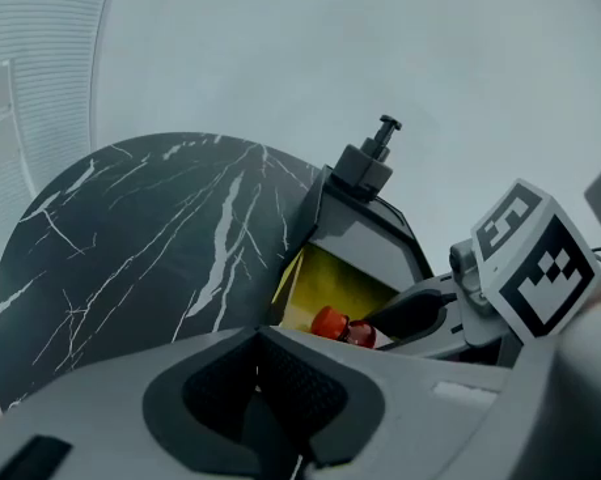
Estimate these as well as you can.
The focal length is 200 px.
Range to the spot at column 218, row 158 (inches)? 14.2 inches
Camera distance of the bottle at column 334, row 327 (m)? 0.170 meters
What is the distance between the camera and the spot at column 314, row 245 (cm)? 20.5 centimeters
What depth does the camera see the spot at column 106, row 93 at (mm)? 460 millimeters
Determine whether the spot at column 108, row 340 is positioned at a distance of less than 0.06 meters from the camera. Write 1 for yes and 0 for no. 0
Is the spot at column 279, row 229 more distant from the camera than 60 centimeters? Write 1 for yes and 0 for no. 0
